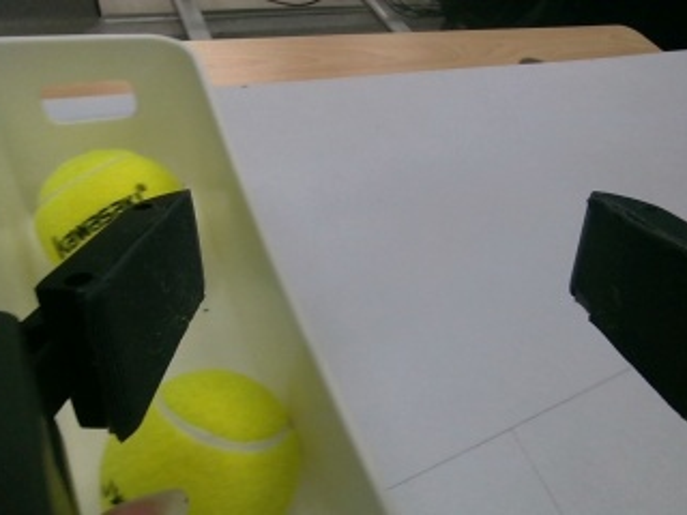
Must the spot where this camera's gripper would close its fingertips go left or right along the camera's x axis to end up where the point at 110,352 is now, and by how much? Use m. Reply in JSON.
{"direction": "left", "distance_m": 0.043}

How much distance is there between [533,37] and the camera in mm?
573

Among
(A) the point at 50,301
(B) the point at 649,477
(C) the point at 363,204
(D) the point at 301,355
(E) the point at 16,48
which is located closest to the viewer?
(A) the point at 50,301

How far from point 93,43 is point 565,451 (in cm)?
30.0

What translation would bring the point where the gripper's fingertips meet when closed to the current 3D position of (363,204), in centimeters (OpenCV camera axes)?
(0.6, -3.1, 20.7)

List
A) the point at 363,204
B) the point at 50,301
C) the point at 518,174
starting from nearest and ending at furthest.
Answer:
the point at 50,301, the point at 363,204, the point at 518,174

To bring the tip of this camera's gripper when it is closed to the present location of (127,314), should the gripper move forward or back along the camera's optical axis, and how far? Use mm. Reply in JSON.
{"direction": "back", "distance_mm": 34}

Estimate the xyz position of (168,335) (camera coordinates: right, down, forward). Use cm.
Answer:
(-3.2, 1.4, 8.6)

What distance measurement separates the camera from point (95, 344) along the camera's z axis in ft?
0.223

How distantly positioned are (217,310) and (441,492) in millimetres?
140

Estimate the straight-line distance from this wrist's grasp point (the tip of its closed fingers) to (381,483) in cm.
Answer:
6.7

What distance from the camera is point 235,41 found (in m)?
0.442

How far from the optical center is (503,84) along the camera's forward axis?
1.465ft

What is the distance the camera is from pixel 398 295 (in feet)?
0.903

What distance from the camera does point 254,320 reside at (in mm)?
203

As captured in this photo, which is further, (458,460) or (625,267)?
(458,460)

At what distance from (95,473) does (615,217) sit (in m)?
0.211

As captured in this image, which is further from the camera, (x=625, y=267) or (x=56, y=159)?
(x=56, y=159)

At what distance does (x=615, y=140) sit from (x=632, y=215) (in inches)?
16.18

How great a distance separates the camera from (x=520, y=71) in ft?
1.538

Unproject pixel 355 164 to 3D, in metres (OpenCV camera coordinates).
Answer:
(0.009, -0.067, 0.337)

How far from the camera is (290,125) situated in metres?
0.351

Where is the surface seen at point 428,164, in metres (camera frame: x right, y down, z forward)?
(0.065, -0.071, 0.352)

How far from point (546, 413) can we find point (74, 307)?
0.245m

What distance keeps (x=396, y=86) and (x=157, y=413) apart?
332mm

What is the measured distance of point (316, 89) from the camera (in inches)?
15.11

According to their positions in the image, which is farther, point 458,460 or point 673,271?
point 458,460
